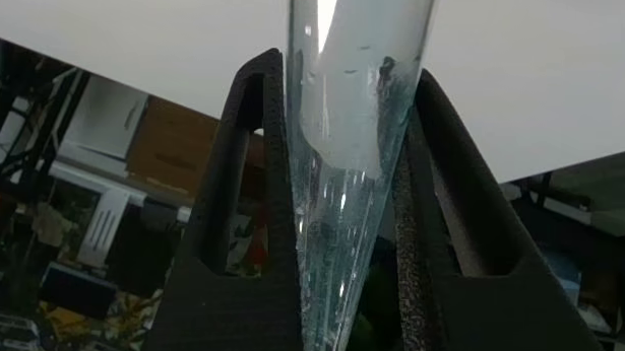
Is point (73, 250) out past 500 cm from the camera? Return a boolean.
false
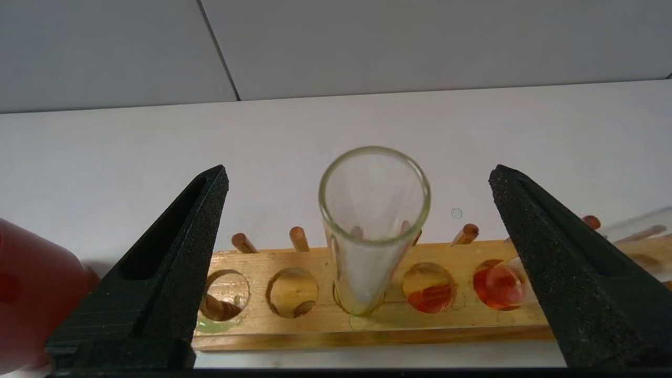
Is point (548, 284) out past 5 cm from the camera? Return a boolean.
true
